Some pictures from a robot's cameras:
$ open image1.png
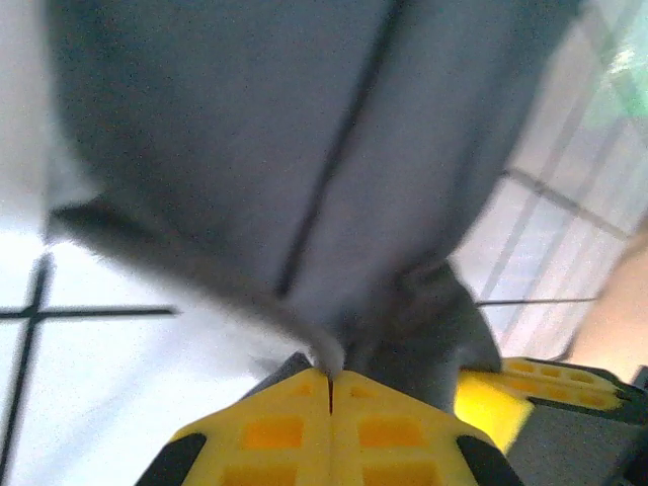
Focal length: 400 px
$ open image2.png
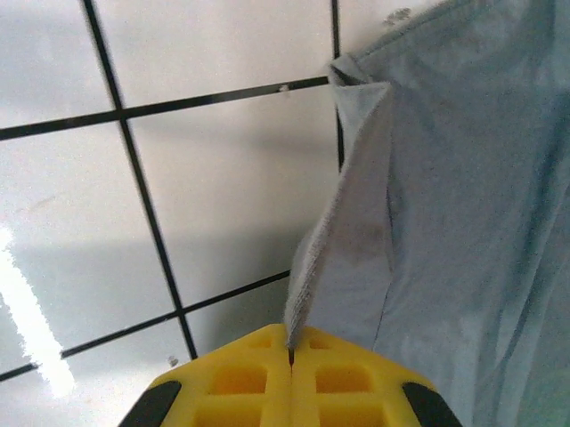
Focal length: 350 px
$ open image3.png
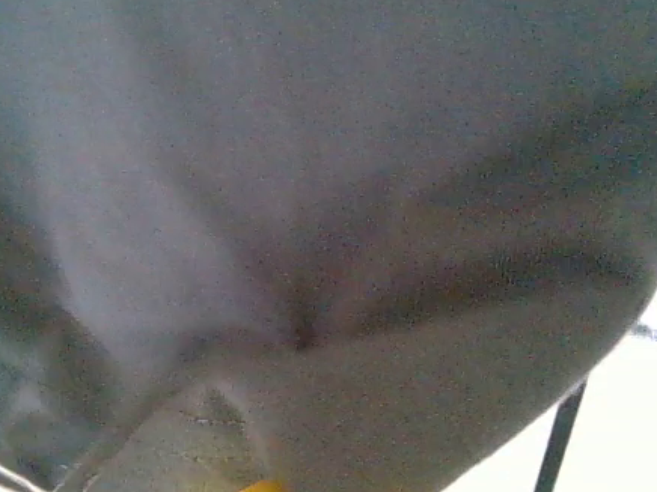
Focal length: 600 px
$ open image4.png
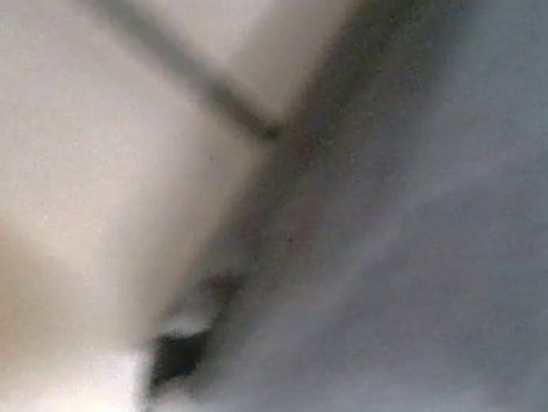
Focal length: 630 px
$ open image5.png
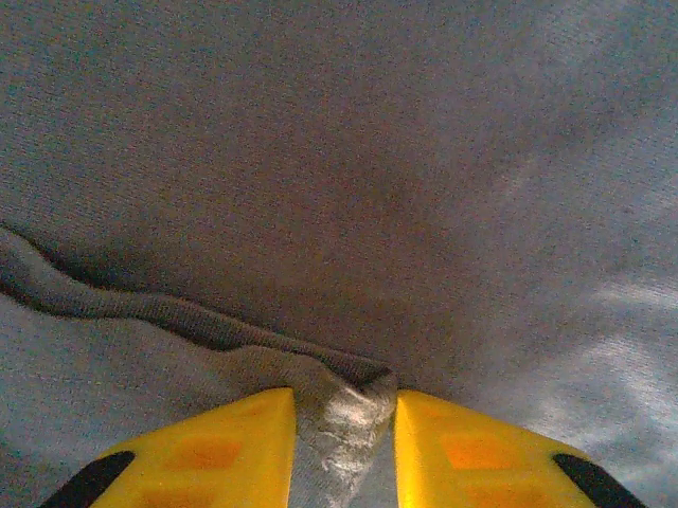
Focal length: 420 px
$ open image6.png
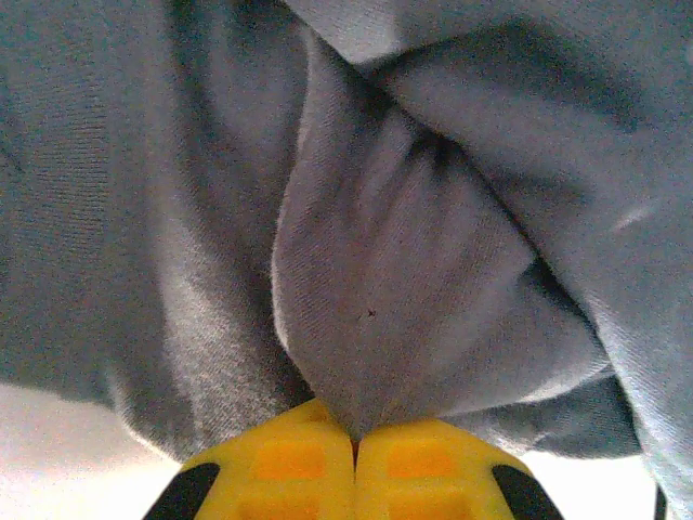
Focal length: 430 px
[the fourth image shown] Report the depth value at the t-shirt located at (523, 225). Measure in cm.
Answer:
16.0 cm
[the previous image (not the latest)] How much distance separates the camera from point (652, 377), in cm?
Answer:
9.0 cm
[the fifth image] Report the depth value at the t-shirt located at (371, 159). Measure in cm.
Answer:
7.7 cm
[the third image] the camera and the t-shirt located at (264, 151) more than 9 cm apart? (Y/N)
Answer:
Y
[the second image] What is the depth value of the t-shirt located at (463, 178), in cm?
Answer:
23.1 cm
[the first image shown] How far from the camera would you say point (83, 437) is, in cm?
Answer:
14.5 cm
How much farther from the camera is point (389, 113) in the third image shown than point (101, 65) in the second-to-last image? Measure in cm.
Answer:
4.9 cm
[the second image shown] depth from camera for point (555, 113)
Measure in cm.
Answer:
24.8 cm
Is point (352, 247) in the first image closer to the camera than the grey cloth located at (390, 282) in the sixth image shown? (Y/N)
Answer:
N
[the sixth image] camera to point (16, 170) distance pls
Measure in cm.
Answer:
9.8 cm
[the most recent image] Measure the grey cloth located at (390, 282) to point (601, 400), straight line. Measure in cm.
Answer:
6.6 cm
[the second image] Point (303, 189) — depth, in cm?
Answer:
18.3 cm
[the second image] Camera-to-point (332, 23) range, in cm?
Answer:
15.8 cm
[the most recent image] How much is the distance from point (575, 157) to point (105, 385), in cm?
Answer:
12.5 cm
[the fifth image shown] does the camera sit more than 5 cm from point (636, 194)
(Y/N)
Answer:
Y
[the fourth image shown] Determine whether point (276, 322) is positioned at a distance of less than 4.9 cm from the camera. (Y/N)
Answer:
N
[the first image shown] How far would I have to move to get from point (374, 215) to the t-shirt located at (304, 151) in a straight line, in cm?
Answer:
5.4 cm
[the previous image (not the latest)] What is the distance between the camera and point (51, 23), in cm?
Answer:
7.0 cm
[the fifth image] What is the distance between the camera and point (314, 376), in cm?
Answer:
8.6 cm
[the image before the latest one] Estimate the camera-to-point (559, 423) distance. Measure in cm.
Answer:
9.3 cm
